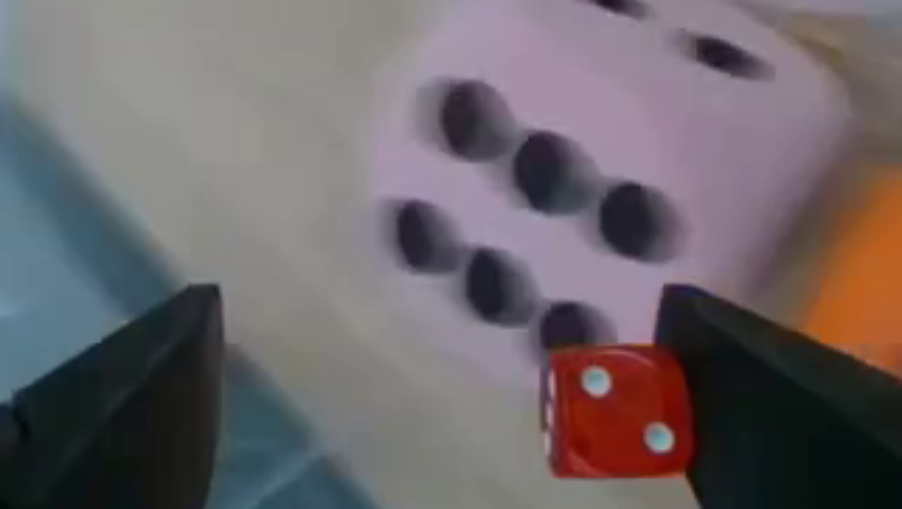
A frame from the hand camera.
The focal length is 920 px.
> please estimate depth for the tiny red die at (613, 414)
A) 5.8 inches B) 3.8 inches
B)
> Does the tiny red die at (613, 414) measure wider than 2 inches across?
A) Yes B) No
B)
